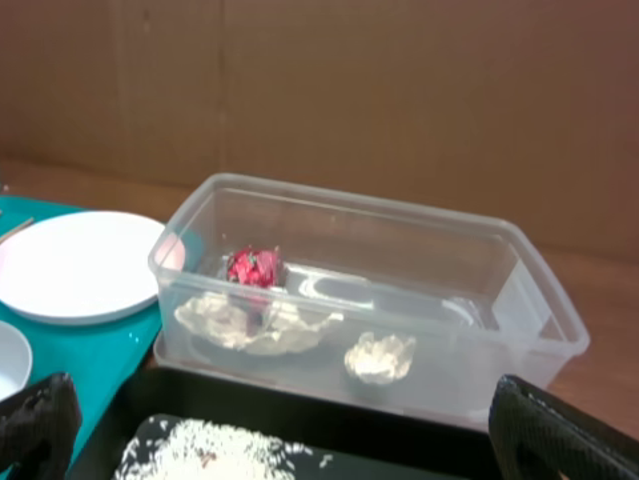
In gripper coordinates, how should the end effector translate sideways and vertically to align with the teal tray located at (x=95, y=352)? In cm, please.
left by 15.9 cm / down by 16.7 cm
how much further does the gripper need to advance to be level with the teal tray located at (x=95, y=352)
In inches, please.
8.5 in
